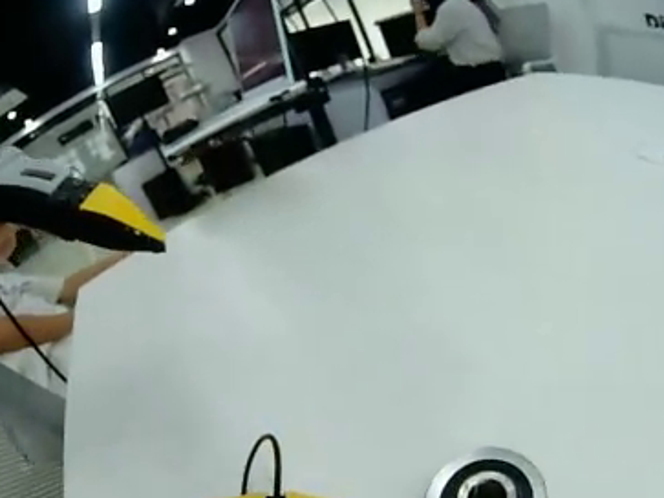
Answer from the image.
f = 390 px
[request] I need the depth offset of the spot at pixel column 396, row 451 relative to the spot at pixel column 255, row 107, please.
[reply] approx. -0.46m
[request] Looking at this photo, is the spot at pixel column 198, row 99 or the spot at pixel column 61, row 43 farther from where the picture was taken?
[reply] the spot at pixel column 198, row 99
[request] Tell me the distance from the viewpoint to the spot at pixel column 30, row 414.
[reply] approx. 0.21m
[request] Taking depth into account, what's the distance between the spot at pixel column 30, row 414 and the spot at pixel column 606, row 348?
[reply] approx. 0.37m
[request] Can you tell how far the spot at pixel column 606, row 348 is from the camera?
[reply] approx. 0.15m
